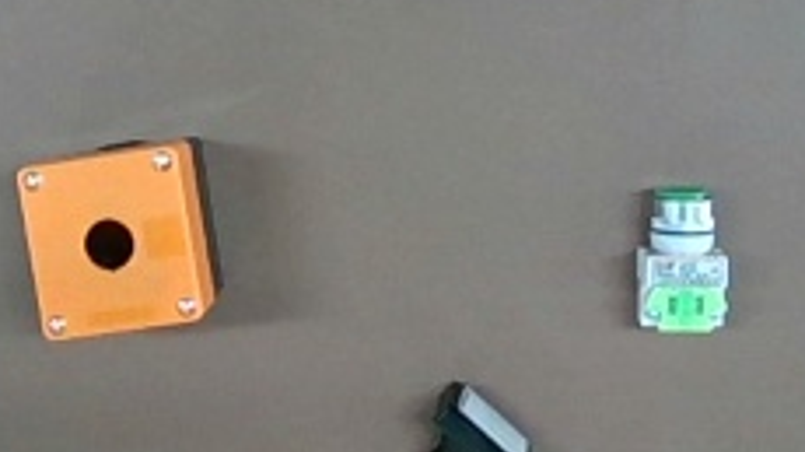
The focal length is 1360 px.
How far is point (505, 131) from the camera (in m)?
0.634
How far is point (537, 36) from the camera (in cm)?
62.9
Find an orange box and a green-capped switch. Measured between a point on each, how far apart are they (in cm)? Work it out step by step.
Orange box: at (117, 218), depth ~ 58.2 cm
Green-capped switch: at (684, 264), depth ~ 61.0 cm
Difference in the image plane ~ 25.1 cm
Depth difference = 61.0 - 58.2 = 2.8 cm
Total distance = sqrt(difference in the image plane**2 + depth difference**2) = sqrt(25.1**2 + 2.8**2) = 25.3 cm
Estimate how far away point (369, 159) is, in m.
0.638
